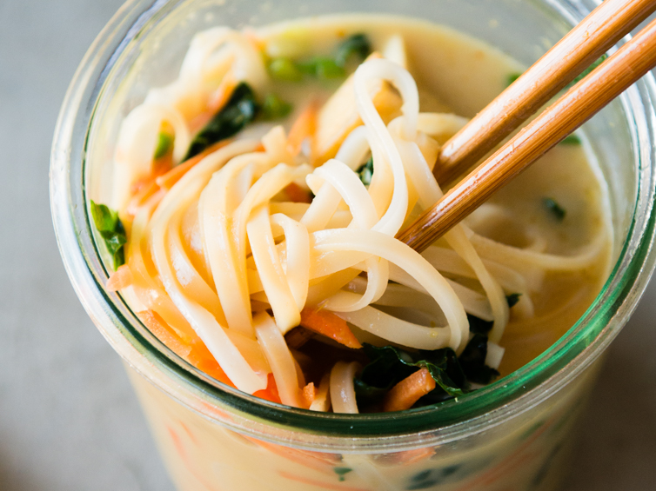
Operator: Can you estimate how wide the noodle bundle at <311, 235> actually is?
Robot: ~6.6 centimetres
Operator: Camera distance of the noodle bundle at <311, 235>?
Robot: ~29.7 centimetres
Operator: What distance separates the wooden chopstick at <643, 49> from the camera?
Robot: ~28.1 centimetres
